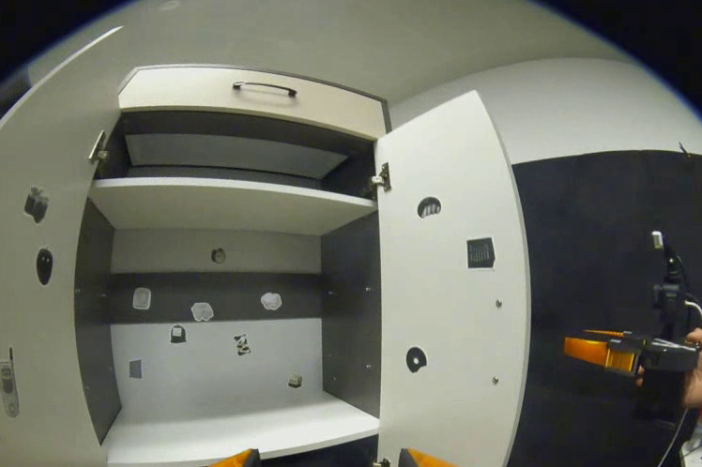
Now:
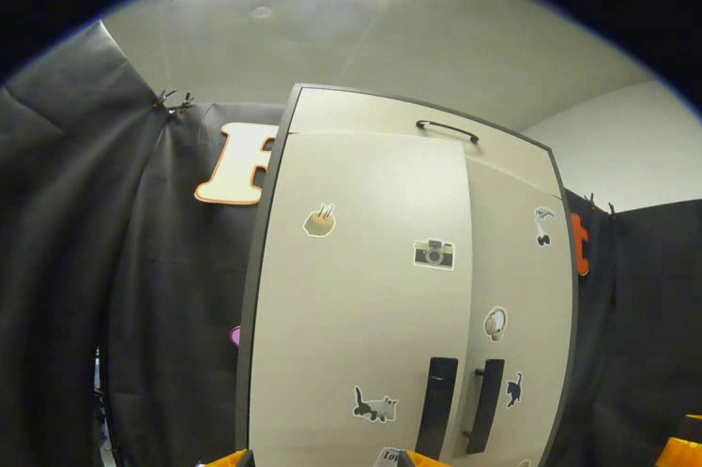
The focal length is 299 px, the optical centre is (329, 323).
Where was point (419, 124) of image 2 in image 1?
[236, 85]
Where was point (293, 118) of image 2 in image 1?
[122, 95]
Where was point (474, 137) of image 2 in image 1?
[292, 91]
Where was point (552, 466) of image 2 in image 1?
hidden
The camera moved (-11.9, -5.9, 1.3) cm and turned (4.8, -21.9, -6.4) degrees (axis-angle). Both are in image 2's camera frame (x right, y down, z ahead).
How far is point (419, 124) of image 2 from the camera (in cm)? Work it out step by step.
In image 1: (236, 85)
Lens distortion: too large to triangulate
Depth by eye ~ 38.1 cm
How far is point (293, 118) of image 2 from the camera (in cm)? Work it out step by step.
In image 1: (122, 95)
Lens distortion: too large to triangulate
Depth by eye ~ 36.6 cm
